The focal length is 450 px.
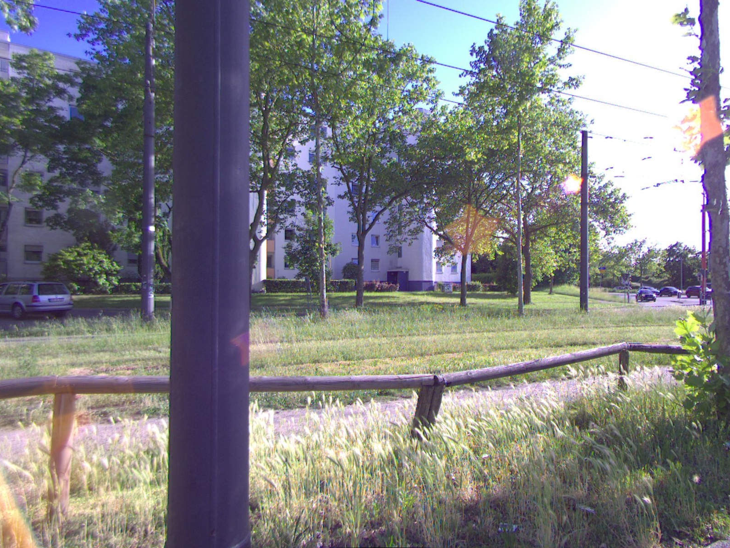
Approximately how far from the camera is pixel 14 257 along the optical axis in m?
35.6

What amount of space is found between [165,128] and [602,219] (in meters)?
38.3

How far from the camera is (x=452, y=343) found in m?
9.80

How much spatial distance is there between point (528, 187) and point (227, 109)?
38.6 metres

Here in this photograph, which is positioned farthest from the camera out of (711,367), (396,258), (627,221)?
(396,258)

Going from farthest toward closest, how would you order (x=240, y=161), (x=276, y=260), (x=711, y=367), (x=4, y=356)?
(x=276, y=260) > (x=4, y=356) > (x=711, y=367) > (x=240, y=161)

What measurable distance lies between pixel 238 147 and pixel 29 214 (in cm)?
4300

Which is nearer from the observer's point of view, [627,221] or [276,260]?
[627,221]

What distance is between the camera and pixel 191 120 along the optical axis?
1837 mm

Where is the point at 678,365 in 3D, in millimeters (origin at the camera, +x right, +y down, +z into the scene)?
(3256, 911, 4487)

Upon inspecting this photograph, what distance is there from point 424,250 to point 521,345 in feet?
141

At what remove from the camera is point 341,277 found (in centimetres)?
4492

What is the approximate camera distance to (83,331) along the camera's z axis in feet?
31.9

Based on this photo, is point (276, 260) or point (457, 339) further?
point (276, 260)

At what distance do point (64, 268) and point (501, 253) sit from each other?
39.9m

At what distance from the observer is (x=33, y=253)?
36.5 m

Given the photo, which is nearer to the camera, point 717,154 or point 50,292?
point 717,154

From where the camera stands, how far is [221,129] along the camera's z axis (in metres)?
1.92

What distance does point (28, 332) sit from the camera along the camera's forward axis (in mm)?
11460

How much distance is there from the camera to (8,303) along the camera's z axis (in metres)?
18.3

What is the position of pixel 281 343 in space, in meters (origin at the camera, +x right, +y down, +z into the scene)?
(-1.82, 1.47, 10.00)

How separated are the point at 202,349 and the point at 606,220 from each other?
34.0 m

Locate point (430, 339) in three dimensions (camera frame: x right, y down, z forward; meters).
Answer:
(1.47, 1.42, 9.97)
